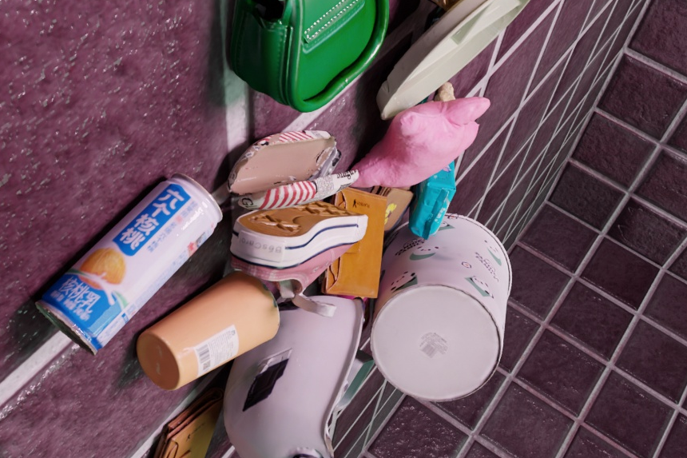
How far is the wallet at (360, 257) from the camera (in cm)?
89.5
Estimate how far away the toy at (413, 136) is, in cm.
88.8
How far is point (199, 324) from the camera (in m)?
0.649
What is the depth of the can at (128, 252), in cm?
52.0
